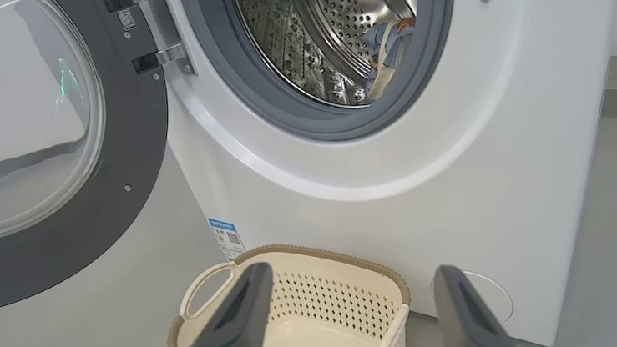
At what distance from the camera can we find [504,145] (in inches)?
14.58

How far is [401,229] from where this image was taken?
1.622ft

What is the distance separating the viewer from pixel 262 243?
2.225ft

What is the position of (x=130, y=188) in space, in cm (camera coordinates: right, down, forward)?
(-22.3, 2.1, 53.5)

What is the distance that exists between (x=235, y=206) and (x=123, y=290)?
341 mm

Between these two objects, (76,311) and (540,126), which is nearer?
(540,126)

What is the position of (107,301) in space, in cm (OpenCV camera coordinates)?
(-38.6, 24.8, 79.7)

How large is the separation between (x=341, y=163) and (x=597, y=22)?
0.300 m

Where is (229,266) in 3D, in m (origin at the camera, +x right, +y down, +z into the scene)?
(-0.112, 0.134, 0.587)

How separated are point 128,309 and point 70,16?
0.528 metres

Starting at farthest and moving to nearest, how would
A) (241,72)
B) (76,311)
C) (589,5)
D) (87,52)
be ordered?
(76,311), (241,72), (87,52), (589,5)

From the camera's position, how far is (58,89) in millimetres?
454

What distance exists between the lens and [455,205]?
0.433 meters

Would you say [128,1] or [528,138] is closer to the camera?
[528,138]

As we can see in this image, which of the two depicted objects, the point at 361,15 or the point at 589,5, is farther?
the point at 361,15

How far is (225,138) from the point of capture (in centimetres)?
58.8

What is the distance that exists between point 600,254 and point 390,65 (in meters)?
0.449

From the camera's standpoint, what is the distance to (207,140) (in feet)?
1.974

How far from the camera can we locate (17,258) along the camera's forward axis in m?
0.466

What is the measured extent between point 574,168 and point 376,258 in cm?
27.4

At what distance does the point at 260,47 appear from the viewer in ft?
1.911

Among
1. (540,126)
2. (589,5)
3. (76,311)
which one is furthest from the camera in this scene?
(76,311)

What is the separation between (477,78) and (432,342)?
0.361 m
